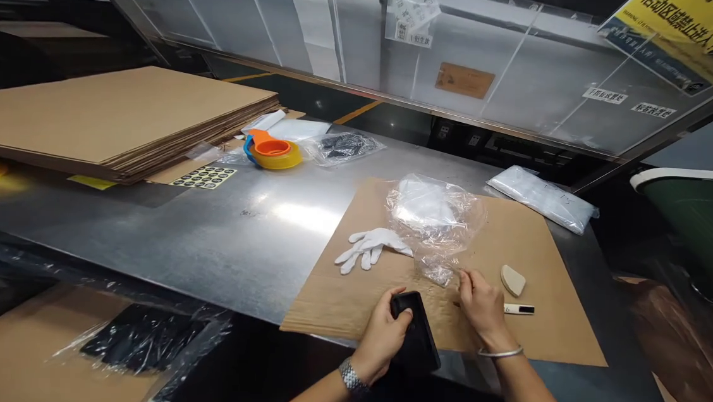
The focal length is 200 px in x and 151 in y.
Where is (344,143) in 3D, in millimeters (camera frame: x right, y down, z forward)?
(-34, -238, 652)

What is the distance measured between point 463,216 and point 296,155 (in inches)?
20.50

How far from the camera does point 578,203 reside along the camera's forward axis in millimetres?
443

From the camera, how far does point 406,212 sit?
0.471 metres

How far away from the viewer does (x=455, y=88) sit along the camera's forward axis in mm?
476

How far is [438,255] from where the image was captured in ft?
1.285

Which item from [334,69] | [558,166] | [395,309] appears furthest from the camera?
[558,166]

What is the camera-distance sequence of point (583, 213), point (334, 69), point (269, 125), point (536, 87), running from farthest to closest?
point (269, 125) → point (334, 69) → point (583, 213) → point (536, 87)

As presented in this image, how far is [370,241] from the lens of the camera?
1.418 feet

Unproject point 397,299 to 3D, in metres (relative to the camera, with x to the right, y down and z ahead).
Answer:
(0.067, 0.209, 0.331)

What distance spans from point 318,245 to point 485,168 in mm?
591

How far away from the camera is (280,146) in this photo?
622mm

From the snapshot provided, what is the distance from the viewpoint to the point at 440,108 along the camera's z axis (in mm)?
538

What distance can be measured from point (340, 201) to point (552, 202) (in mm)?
608

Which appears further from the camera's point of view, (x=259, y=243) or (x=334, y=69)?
(x=334, y=69)

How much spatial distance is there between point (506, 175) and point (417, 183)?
33.0 cm

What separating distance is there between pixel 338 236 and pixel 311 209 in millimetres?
116

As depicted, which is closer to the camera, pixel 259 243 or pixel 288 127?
pixel 259 243

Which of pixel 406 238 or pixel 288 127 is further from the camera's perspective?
pixel 288 127

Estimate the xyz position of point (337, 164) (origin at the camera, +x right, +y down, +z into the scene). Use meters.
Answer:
(-0.053, -0.145, 0.633)

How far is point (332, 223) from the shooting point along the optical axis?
49.9cm

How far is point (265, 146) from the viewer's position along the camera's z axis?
2.052 ft

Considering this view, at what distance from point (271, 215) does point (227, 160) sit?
0.940 ft
